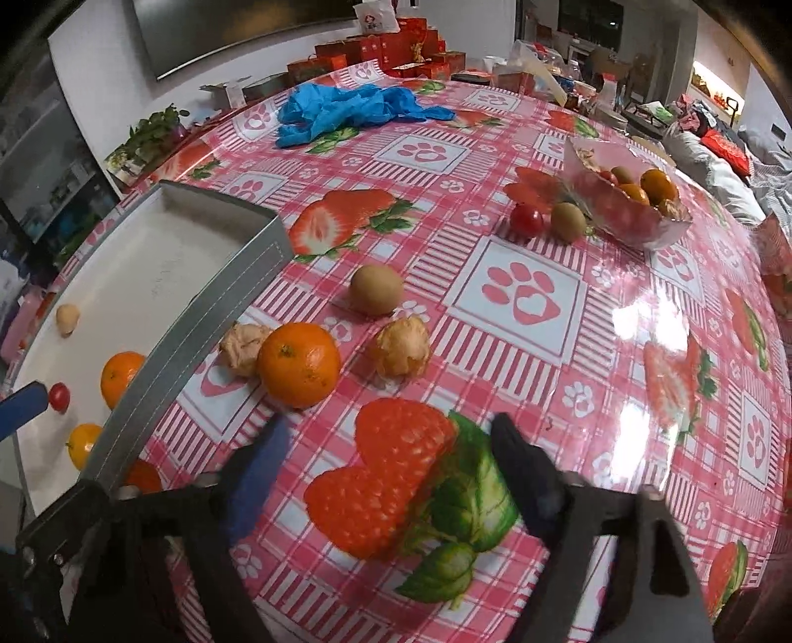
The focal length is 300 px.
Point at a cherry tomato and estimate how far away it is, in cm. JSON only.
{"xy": [526, 222], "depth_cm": 17.2}
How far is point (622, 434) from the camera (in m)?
0.12
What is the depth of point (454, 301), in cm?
16.1
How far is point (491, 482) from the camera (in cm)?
11.5
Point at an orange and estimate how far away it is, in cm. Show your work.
Position in the image: (298, 362)
Endpoints: (277, 328), (322, 399)
Size in pixels = sqrt((322 - 277)^2 + (399 - 328)^2) = 84 px
Actual size ≈ 3.6 cm
Distance = focal length * actual size / size in pixels = 300 * 3.6 / 84 = 12.9 cm
